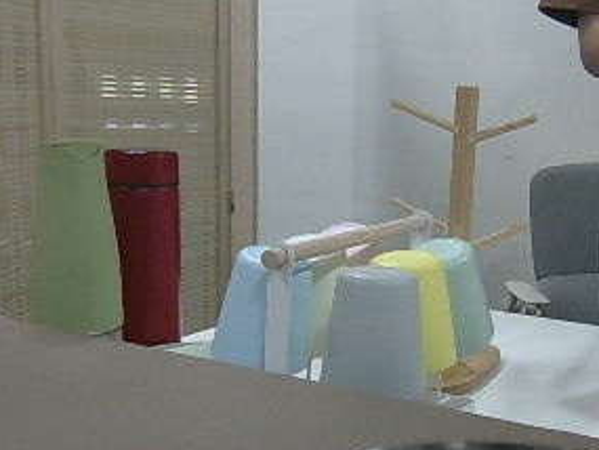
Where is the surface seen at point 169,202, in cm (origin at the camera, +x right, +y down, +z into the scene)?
(-11.1, -1.8, 86.5)

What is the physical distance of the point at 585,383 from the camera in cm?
95.9

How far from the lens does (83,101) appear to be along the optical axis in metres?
1.704

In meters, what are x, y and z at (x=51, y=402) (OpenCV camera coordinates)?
(-0.142, 0.102, 0.571)

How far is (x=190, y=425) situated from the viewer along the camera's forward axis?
21.00 inches

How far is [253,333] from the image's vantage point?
0.716m

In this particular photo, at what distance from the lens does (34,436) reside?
20.38 inches

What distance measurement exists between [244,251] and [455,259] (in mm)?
167

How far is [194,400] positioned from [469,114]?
54.9 centimetres

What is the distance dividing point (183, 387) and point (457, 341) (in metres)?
0.263

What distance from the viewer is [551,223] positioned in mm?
2132

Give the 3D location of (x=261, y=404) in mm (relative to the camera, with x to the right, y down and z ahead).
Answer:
(-22, 105, 570)

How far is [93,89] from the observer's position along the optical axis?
1.719m

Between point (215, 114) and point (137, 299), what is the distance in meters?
1.147

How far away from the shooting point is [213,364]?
64.6cm

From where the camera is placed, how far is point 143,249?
858mm
